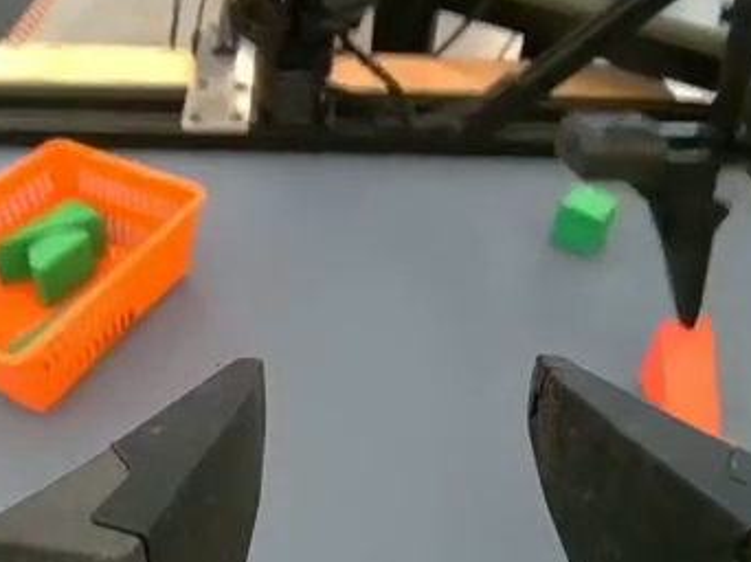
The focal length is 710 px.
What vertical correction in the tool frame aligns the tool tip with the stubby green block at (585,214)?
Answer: 6.2 centimeters down
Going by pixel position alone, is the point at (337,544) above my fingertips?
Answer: No
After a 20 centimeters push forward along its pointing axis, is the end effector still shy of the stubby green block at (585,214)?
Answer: Yes
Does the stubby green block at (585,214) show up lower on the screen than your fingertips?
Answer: No
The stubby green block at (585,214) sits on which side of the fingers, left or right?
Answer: Right
